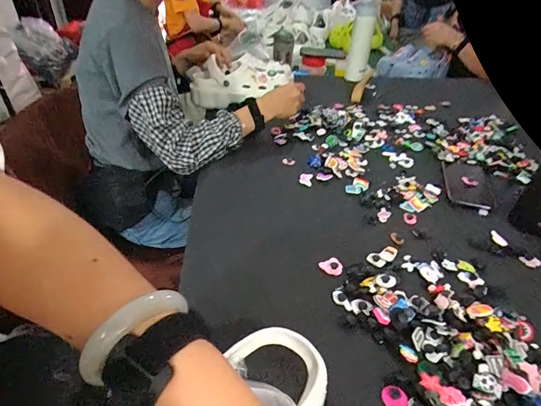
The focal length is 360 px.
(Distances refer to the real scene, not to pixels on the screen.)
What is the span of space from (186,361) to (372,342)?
0.302 meters

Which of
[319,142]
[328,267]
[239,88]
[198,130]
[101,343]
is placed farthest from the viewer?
[239,88]

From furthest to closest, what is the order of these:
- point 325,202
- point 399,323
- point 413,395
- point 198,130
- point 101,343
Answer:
1. point 198,130
2. point 325,202
3. point 399,323
4. point 413,395
5. point 101,343

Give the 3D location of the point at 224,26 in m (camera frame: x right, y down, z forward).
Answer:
(-0.251, -0.937, 1.973)

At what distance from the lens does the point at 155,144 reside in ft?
2.396

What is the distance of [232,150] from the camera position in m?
0.763

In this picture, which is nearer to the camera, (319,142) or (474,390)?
(474,390)

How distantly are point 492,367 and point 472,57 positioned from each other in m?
1.422

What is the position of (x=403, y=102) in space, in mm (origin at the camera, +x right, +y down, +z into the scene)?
(381, -285, 1073)

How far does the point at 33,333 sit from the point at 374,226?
2.625 feet

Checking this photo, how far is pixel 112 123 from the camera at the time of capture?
83.2 centimetres

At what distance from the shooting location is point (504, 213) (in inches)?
25.14

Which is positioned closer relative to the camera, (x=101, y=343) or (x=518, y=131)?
(x=101, y=343)

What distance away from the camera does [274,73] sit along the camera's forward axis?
985mm

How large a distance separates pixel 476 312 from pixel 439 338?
0.215 feet

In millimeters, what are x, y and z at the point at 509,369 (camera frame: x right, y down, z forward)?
(255, 178, 382)

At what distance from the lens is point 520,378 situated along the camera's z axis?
0.362 metres

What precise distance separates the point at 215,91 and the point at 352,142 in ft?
1.242

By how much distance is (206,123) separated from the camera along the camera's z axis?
2.469 feet

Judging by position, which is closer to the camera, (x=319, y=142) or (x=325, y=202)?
(x=325, y=202)

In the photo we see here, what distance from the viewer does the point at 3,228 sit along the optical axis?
0.207 meters

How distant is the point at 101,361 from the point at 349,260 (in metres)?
0.396

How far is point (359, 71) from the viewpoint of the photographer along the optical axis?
1208 millimetres
